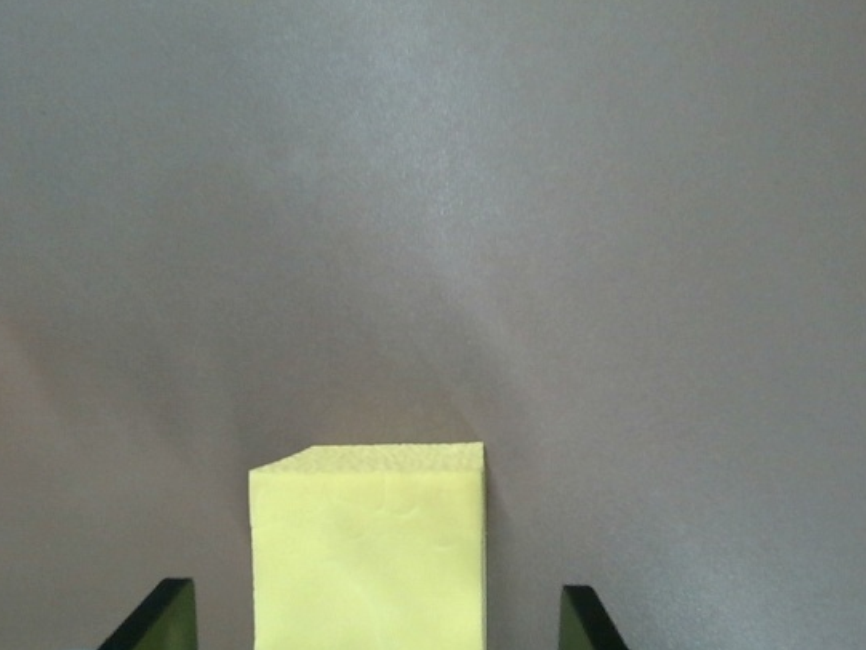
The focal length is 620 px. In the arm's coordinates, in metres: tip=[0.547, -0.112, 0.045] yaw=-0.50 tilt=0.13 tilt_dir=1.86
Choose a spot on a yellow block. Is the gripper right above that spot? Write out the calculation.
Yellow block: at (368, 533)
Going straight down, the gripper lands at: (379, 616)
Error right in the image ≈ 0.000 m
Error up in the image ≈ 0.024 m
Image right, in the arm's axes = (cos(yaw), sin(yaw)) = (cos(-0.50), sin(-0.50)) = (0.878, -0.479)
Image up, in the arm's axes = (-sin(yaw), cos(yaw)) = (0.479, 0.878)
Move = error right × image right + error up × image up = 0.000 × (0.878, -0.479) + 0.024 × (0.479, 0.878) = (0.011, 0.021) m
New position = tip + move = (0.547, -0.112) + (0.011, 0.021) = (0.558, -0.091) m
Distance to move = √(0.011² + 0.021²) = 0.024 m
Lined up (within 0.02 m)? 0.024 ≥ 0.02, so no
